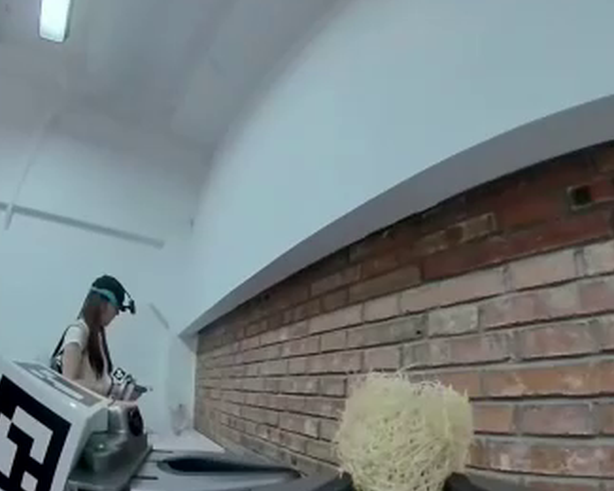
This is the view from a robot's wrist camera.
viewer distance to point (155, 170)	2530 millimeters
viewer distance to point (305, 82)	1273 millimeters
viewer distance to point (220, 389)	1448 millimeters
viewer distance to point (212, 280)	1430 millimeters
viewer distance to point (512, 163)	403 millimeters
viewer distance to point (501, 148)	384 millimeters
